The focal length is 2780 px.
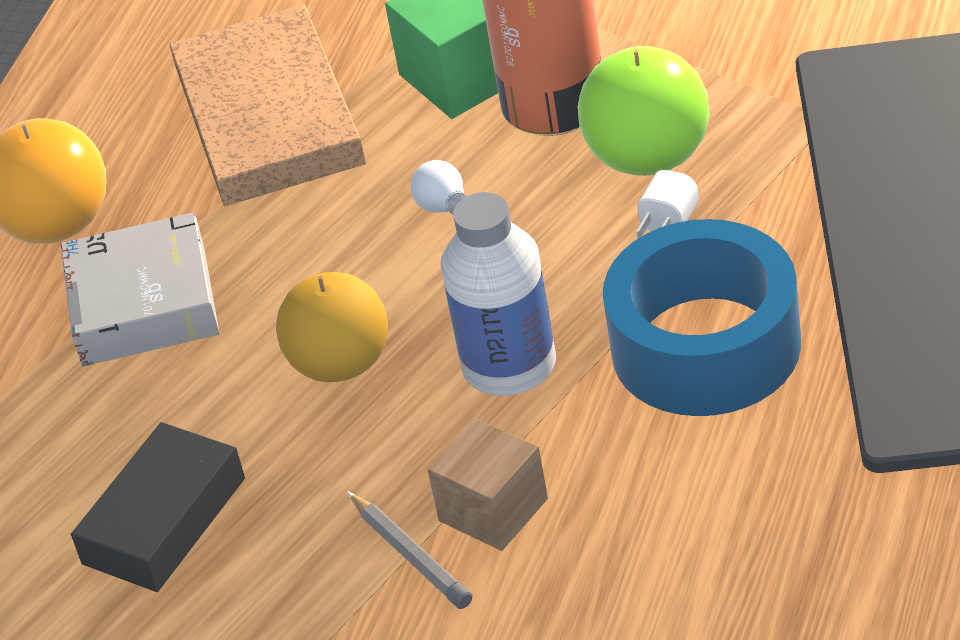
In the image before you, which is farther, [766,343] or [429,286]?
[429,286]

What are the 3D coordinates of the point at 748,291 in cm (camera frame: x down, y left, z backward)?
(-1.6, -15.2, -157.1)

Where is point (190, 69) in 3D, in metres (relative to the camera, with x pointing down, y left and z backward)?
(-0.159, 0.184, -1.767)

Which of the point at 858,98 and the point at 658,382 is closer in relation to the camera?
the point at 658,382

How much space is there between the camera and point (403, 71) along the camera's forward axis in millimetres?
1761

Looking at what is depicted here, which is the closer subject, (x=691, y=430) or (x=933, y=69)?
(x=691, y=430)

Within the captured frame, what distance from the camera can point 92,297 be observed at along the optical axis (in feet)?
5.322

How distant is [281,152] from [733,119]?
0.277m

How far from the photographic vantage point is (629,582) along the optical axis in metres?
1.452

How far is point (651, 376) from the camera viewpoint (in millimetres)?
1519

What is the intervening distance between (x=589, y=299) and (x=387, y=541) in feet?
0.684

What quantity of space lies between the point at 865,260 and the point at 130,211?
45.7cm

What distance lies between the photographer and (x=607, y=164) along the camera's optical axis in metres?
1.656

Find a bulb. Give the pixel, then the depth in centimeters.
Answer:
(437, 186), 165.1 centimeters

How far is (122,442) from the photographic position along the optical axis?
1.574 m

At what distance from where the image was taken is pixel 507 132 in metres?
1.717

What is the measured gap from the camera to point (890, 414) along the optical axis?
4.901ft

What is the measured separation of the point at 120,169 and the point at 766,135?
15.92 inches
